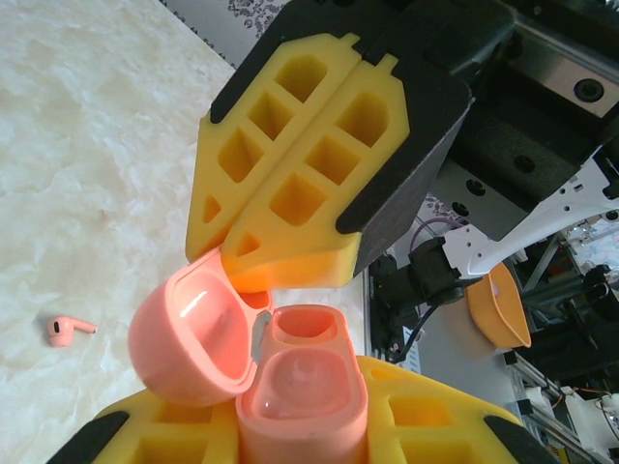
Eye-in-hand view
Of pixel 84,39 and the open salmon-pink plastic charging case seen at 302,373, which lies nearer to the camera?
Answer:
The open salmon-pink plastic charging case seen at 302,373
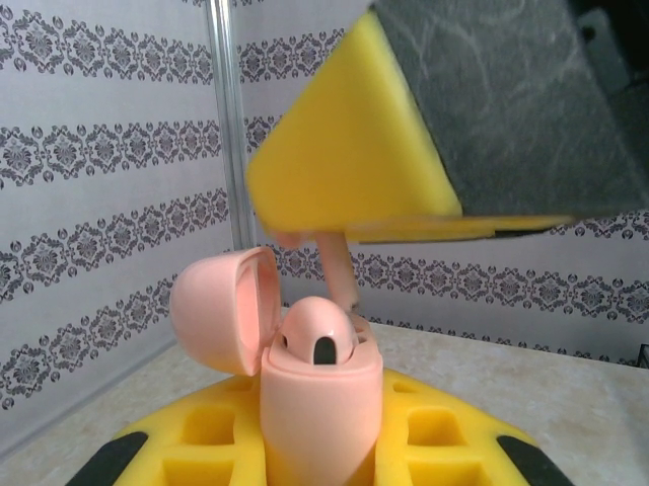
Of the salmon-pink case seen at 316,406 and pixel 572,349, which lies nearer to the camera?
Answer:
The salmon-pink case seen at 316,406
